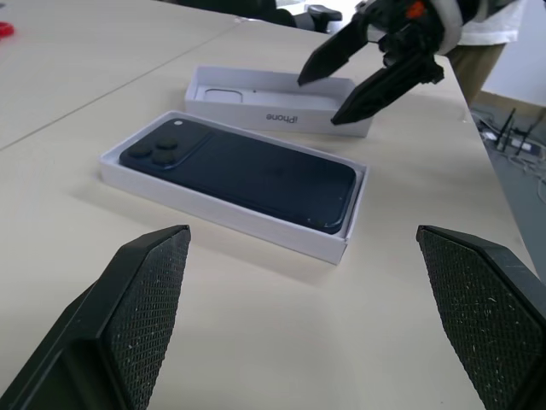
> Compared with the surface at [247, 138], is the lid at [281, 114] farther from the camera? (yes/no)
Yes.
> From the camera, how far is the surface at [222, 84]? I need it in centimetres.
Looks like 36.2 cm.
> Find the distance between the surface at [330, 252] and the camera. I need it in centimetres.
The depth is 19.2 cm.
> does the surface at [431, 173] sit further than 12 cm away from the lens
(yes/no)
Yes.
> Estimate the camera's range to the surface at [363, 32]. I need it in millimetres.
About 270 mm.
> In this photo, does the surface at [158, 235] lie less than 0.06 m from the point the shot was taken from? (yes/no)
No.
